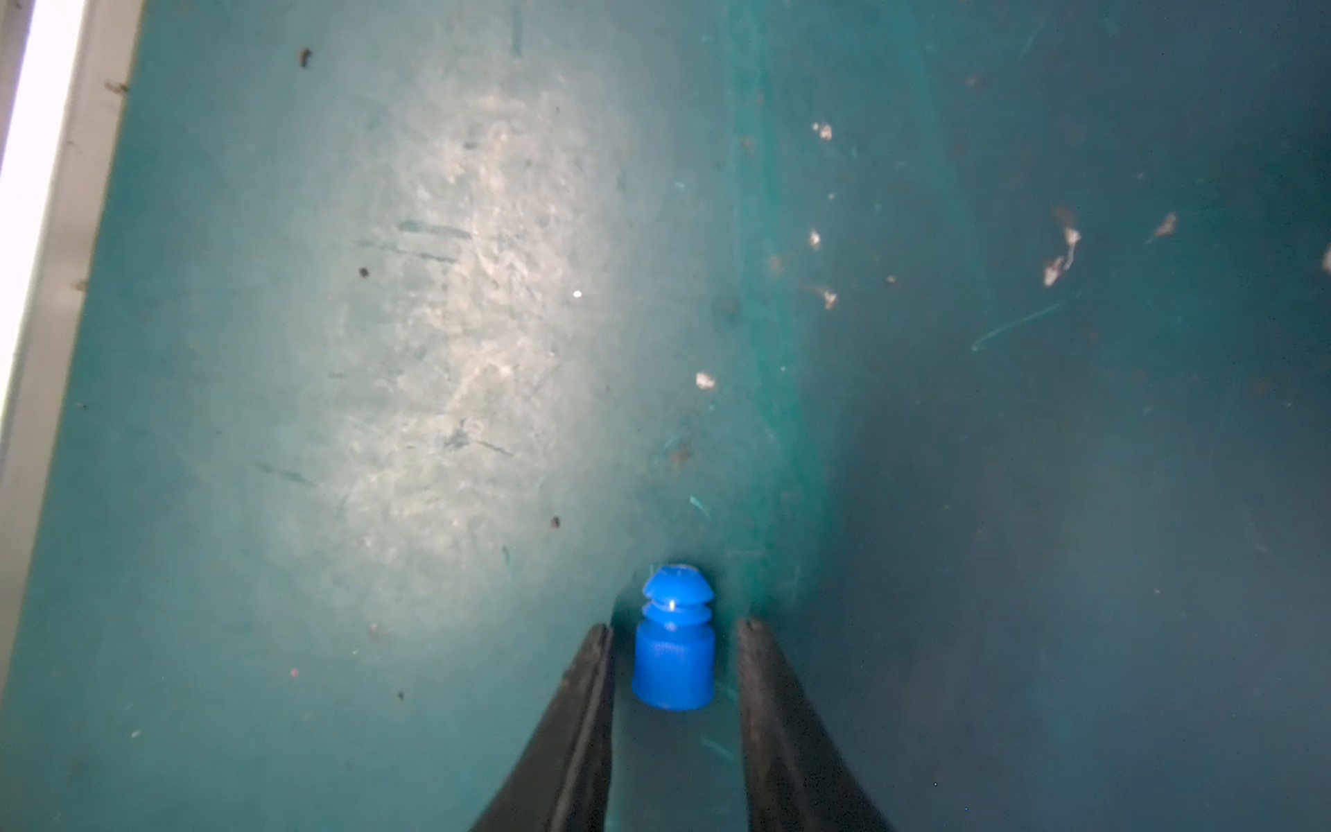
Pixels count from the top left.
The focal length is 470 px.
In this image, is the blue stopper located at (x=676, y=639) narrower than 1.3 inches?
yes

